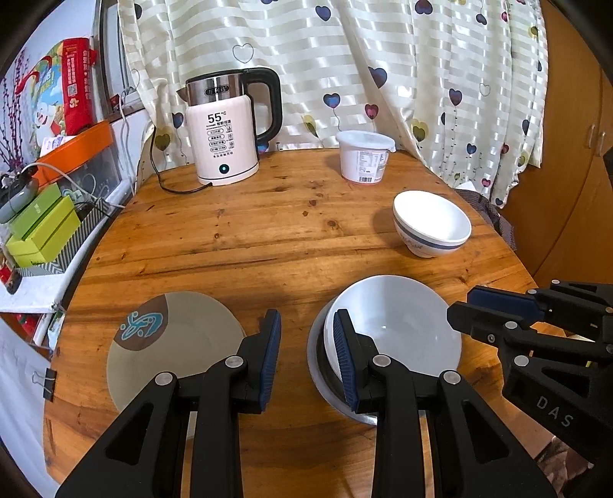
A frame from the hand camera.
Estimate how far the worktop at (x=268, y=237) lies from point (x=292, y=322) in the physical scene. (Unit: m) Round it.

My estimate is 0.14 m.

I'm wondering how far point (x=491, y=189) is from point (x=177, y=315). (Unit: m) Round it.

I get 1.12 m.

Less than 1 m from the camera: is that where point (x=120, y=164) is?

yes

Could you tell me how far apart point (x=263, y=65) and point (x=370, y=236) really are (m)? Round it.

About 0.47 m.

Which is farther away in this picture, point (x=177, y=315) or point (x=424, y=78)?

Point (x=424, y=78).

what is distance between point (x=120, y=164) and point (x=424, y=78)
(Unit: m) Round it.

roughly 0.94 m

Looking at this photo, what's the depth of the worktop at (x=268, y=237) (m)? Round it.

The worktop at (x=268, y=237) sits about 0.33 m away.

please estimate depth for point (x=491, y=189)
(Unit: m) Round it.

0.74 m from the camera.

